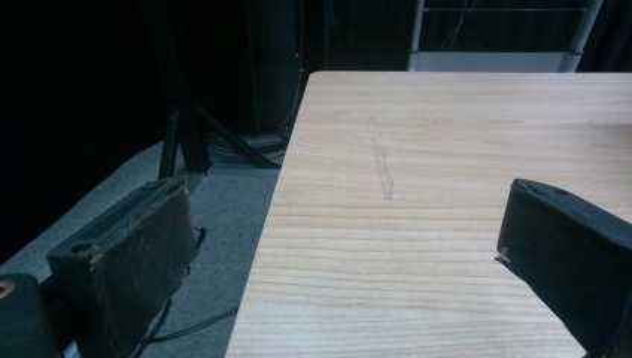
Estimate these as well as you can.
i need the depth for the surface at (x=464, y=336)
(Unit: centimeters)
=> 14.1 cm
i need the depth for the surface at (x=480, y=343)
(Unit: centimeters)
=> 13.8 cm
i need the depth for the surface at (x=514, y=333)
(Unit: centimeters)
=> 14.1 cm
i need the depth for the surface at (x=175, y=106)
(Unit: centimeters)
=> 95.2 cm
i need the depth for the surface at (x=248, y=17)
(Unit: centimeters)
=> 101.2 cm
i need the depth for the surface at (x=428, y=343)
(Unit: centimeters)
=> 13.9 cm
